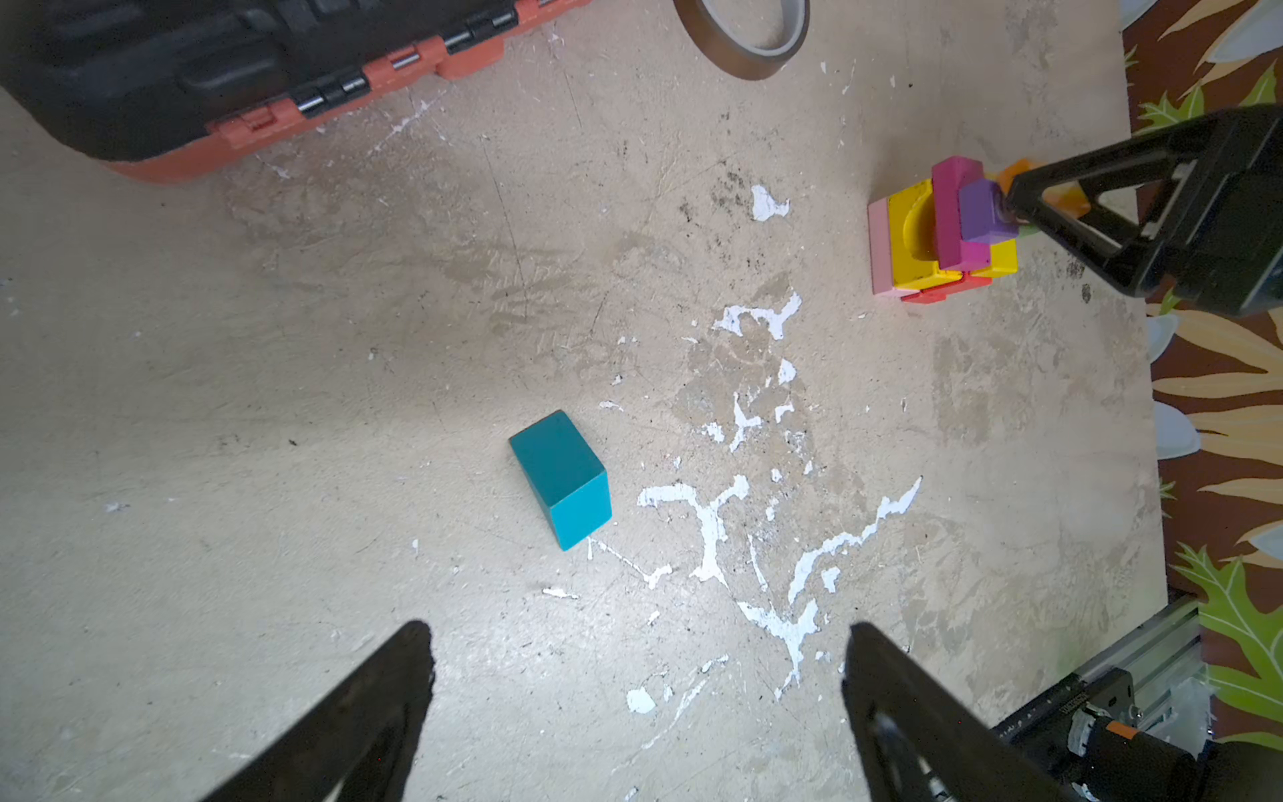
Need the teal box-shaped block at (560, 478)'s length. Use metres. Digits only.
0.057
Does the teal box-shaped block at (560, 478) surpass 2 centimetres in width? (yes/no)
yes
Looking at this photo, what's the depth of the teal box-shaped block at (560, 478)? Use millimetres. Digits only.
198
